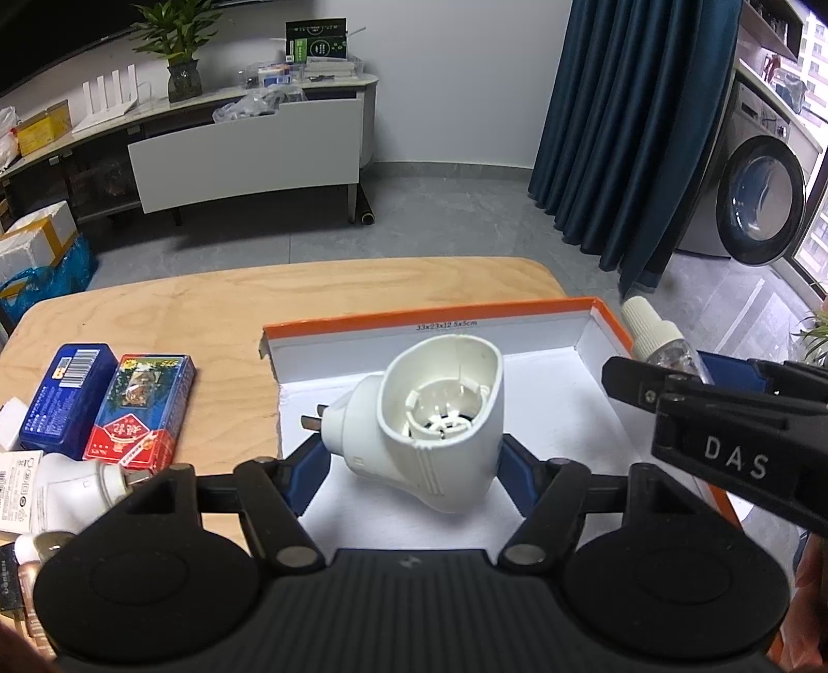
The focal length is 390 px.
Does nudging the red card pack at (136,428) on its right side, as the camera sees it, move it farther or closer, relative to the white plug-in diffuser at (446,452)?
farther
If the two objects were actually the same size, which would look smaller in the image, the white plug-in diffuser at (446,452) or the red card pack at (136,428)?
the red card pack
First claim: the red card pack at (136,428) is closer to the camera than the white plug-in diffuser at (446,452). Second claim: the white plug-in diffuser at (446,452) is closer to the camera than the red card pack at (136,428). Which should be accepted, the first claim or the second claim?
the second claim
If the arm must approach the red card pack at (136,428) from the side without crossing over the white plug-in diffuser at (446,452) in the image, should it come from the right or left?
left
